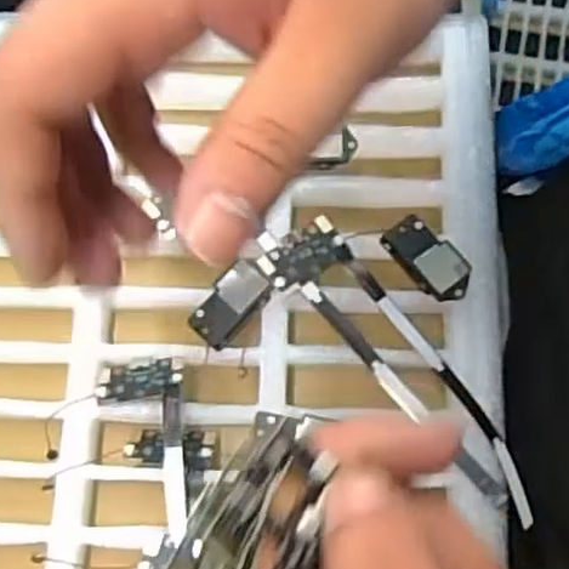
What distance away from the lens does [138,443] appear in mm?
335

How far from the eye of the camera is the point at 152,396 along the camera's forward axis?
0.329m

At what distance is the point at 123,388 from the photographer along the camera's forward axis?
0.334 metres

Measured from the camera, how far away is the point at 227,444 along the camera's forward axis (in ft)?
1.096

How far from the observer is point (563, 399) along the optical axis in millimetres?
351

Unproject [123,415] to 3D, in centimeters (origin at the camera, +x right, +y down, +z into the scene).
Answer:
(-6.6, 5.4, 33.4)

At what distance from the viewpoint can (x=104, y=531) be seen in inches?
12.73

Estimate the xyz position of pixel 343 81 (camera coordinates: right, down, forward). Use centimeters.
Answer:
(1.3, -4.4, 18.0)

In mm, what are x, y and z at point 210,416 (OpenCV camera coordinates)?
(-30, 54, 331)

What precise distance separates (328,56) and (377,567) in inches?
4.19

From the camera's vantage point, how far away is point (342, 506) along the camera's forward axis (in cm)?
16.3

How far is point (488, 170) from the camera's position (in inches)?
13.81

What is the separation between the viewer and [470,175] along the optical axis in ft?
1.153
